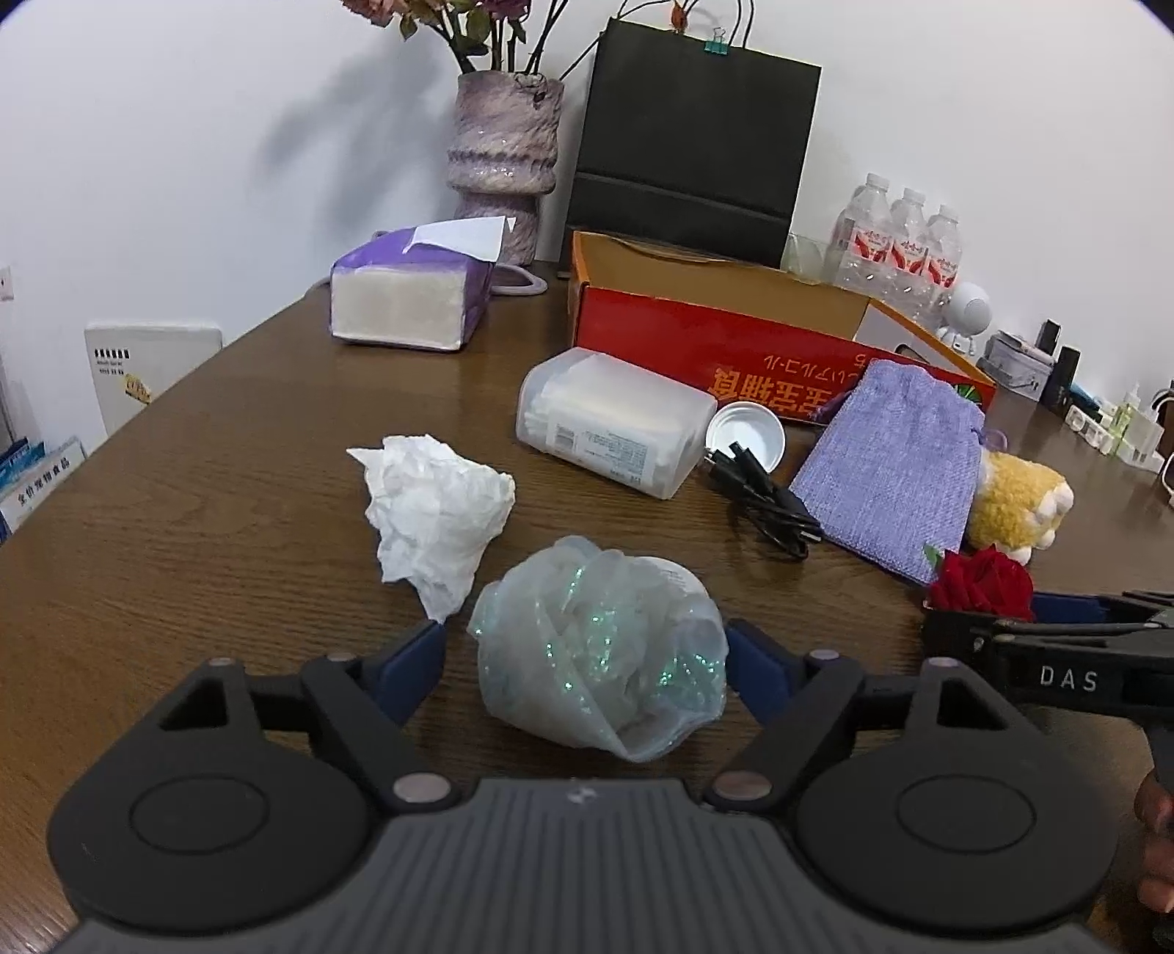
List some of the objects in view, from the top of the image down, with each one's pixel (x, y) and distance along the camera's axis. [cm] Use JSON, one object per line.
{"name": "black paper bag", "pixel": [685, 144], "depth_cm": 52.0}
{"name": "clear water bottle", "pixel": [945, 242], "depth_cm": 59.6}
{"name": "purple cloth", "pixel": [389, 249], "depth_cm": 34.2}
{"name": "clear plastic container", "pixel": [804, 258], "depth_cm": 66.4}
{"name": "clear water bottle", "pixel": [856, 260], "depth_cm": 62.3}
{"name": "clear water bottle", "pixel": [908, 290], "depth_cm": 64.2}
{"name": "purple tissue pack", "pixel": [387, 290], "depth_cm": 34.3}
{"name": "red cardboard box", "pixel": [728, 330], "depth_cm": 30.8}
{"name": "clear plastic container", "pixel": [632, 425], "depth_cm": 24.7}
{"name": "round white lid", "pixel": [752, 425], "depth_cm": 27.4}
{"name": "purple cloth", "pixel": [894, 474], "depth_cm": 25.8}
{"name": "yellow plush toy", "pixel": [1018, 505], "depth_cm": 23.2}
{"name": "crumpled white tissue", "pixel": [435, 511], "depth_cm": 18.7}

